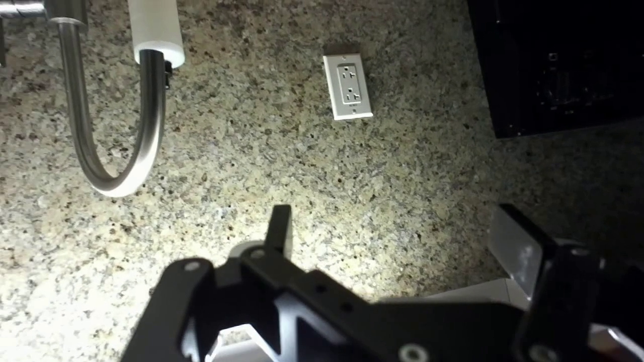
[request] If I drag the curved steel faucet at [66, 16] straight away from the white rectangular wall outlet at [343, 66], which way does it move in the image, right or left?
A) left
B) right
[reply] A)
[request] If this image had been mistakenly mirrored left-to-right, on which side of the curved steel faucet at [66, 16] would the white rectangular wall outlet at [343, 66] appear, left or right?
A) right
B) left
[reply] B)
